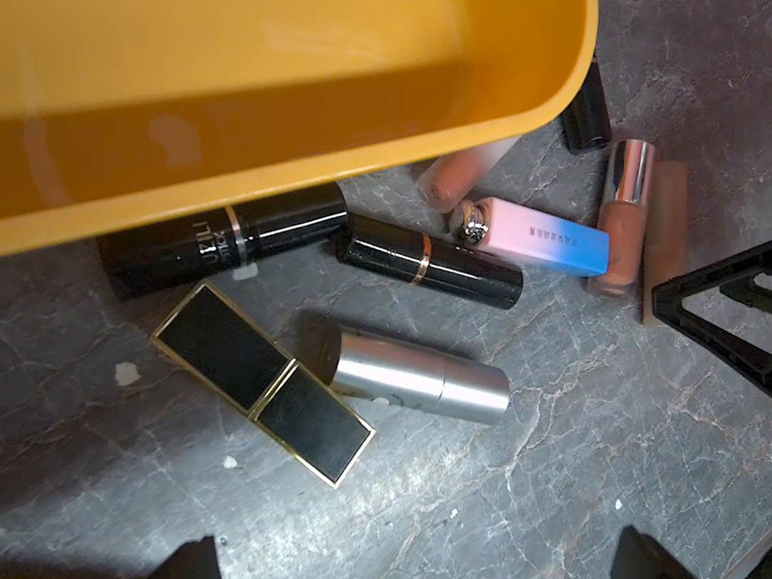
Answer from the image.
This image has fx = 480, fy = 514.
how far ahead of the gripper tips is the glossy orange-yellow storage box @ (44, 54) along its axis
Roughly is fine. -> Along the gripper's pointing direction, the glossy orange-yellow storage box @ (44, 54) lies ahead of the fingertips by 10 cm.
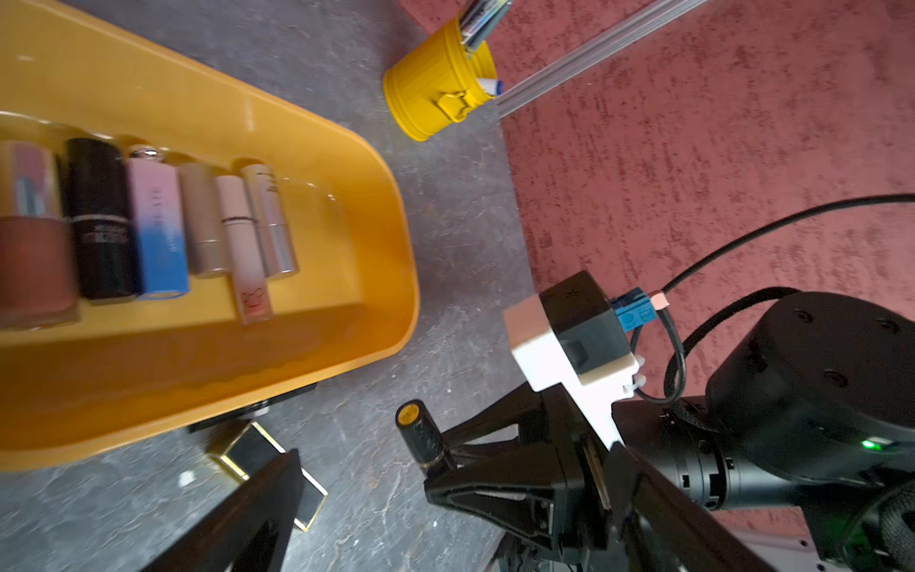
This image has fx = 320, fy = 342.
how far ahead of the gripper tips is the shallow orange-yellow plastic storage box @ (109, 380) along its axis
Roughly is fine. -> Along the gripper's pointing direction, the shallow orange-yellow plastic storage box @ (109, 380) lies ahead of the fingertips by 6 cm.
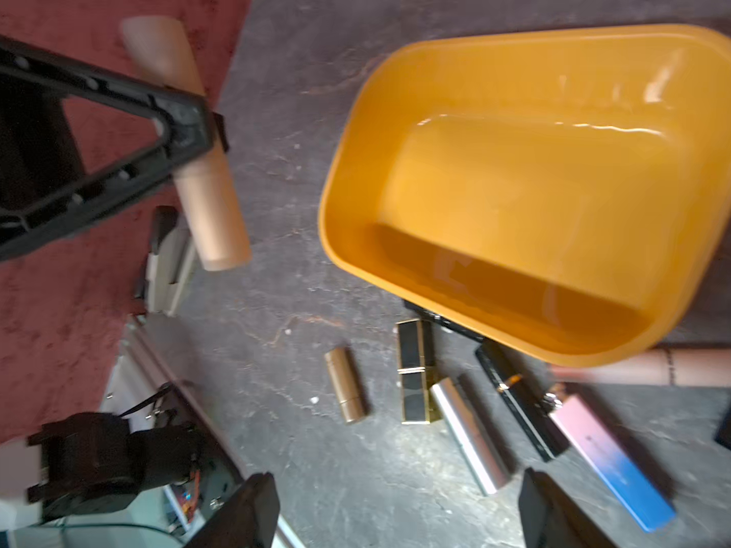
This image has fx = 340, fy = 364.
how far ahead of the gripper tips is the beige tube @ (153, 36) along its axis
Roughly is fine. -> Along the gripper's pointing direction, the beige tube @ (153, 36) lies ahead of the fingertips by 8 cm.
